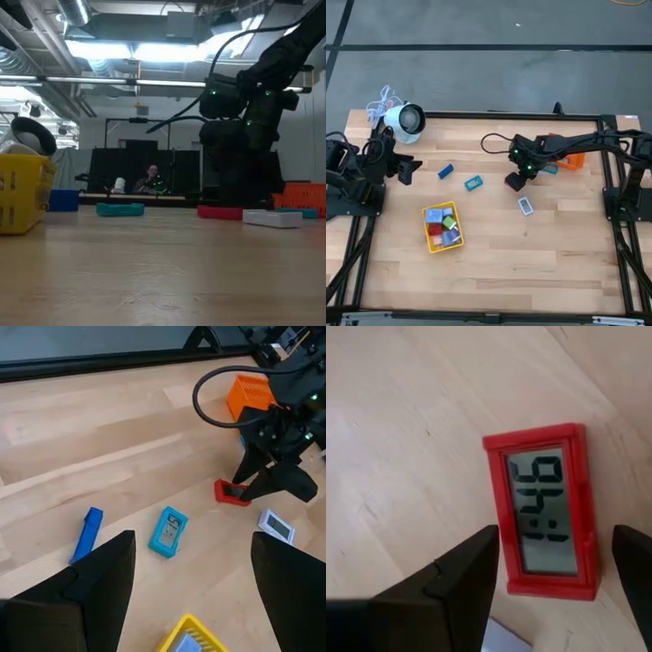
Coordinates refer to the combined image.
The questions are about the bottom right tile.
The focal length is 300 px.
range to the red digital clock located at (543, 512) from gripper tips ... 1.2 centimeters
